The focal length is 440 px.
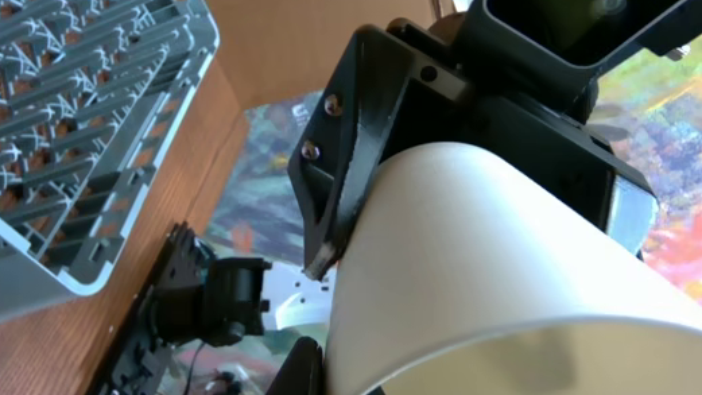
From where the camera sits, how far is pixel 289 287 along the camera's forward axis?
1.502 ft

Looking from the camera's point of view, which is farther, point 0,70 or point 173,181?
point 173,181

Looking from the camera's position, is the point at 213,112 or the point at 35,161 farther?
the point at 213,112

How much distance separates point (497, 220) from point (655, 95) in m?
0.989

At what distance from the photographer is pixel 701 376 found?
7.9cm

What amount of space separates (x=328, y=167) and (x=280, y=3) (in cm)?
74.7

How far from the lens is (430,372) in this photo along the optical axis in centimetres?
11.9

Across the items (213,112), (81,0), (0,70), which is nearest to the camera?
(0,70)

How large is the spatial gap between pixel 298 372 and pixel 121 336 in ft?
1.547

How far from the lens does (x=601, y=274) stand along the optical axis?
65 mm

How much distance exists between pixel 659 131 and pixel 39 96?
1.050 m

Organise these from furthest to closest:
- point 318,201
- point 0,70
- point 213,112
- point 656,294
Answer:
point 213,112, point 0,70, point 318,201, point 656,294

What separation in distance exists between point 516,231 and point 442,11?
2.665 ft

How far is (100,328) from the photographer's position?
448mm

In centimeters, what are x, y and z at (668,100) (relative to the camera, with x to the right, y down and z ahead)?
(61.0, -18.6, 87.2)

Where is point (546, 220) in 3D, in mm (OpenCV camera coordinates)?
(35, 4, 80)

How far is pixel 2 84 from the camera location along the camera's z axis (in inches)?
15.23

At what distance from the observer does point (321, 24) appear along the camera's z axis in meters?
0.825

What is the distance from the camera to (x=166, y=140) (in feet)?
1.548

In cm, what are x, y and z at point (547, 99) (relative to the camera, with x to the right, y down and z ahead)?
(7.2, -3.6, 16.4)

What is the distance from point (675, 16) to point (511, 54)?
45 mm

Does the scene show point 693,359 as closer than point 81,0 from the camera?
Yes

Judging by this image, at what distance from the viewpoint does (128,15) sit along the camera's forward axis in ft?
1.592
